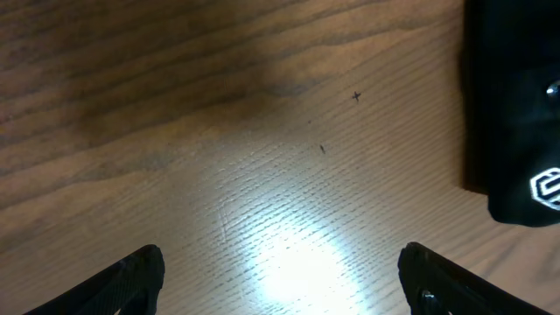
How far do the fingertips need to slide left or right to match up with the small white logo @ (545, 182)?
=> 15.4 centimeters to the right
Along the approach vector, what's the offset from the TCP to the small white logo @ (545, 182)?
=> Roughly 7.0 centimeters
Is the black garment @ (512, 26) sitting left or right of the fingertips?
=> Right
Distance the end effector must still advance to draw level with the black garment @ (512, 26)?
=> Roughly 10.8 centimeters
